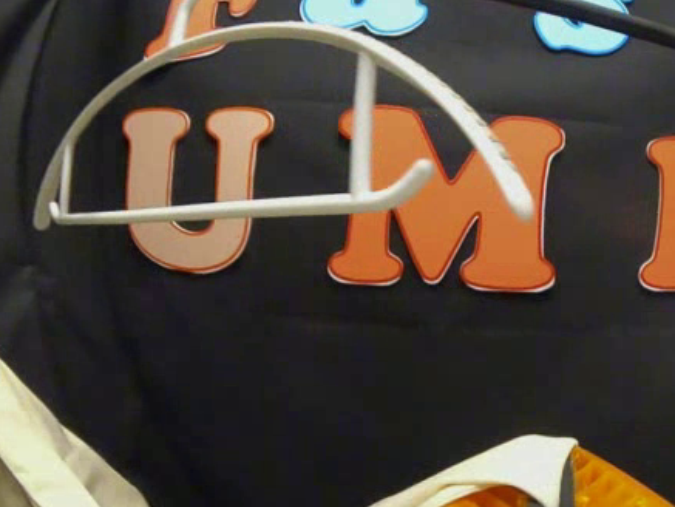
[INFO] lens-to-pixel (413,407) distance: 84cm
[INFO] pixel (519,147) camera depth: 79cm
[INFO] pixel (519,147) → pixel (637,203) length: 25cm
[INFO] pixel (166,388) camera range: 93cm
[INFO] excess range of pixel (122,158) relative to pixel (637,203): 13cm
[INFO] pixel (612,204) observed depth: 77cm
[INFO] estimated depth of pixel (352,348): 86cm
